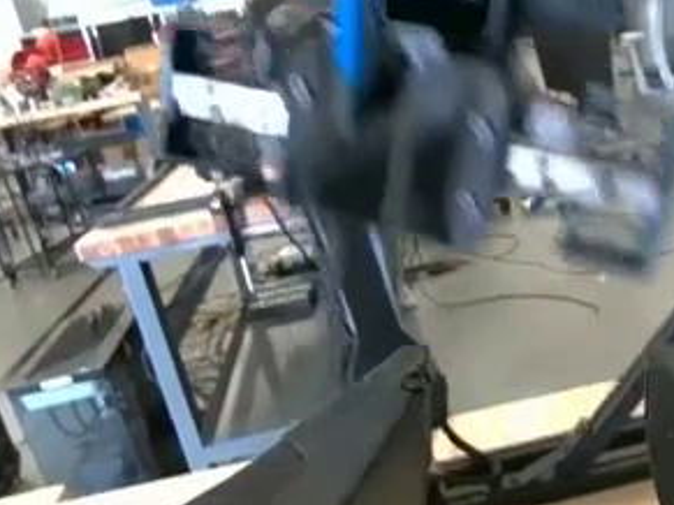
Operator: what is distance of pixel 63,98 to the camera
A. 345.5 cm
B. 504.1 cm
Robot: B
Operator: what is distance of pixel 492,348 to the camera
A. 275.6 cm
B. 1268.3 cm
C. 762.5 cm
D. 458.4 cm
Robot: A
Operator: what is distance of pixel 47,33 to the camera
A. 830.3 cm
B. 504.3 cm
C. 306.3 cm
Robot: B
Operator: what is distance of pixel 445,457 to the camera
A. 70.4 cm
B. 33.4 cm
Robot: A
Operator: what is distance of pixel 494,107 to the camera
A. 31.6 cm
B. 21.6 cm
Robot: B
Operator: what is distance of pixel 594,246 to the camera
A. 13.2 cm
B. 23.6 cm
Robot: B
